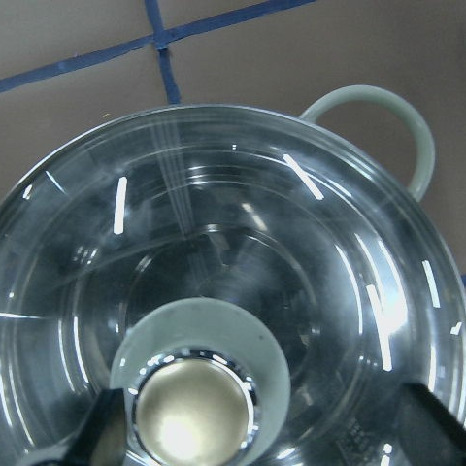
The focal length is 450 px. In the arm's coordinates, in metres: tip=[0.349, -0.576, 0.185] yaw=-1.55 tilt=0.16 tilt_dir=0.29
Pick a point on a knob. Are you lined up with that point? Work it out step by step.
Knob: pixel (194, 409)
Spot straight below the gripper: (259, 398)
Gap right in the image ≈ -0.021 m
Gap up in the image ≈ 0.000 m
Image right, in the arm's axes = (cos(yaw), sin(yaw)) = (cos(-1.55), sin(-1.55)) = (0.021, -1.000)
Image up, in the arm's axes = (-sin(yaw), cos(yaw)) = (1.000, 0.021)
Move = gap right × image right + gap up × image up = -0.021 × (0.021, -1.000) + 0.000 × (1.000, 0.021) = (0.000, 0.021) m
Target = tip + move = (0.349, -0.576) + (0.000, 0.021) = (0.349, -0.555) m
Distance to move = √(0.000² + 0.021²) = 0.021 m
Lined up (within 0.02 m)? 0.021 ≥ 0.02, so no
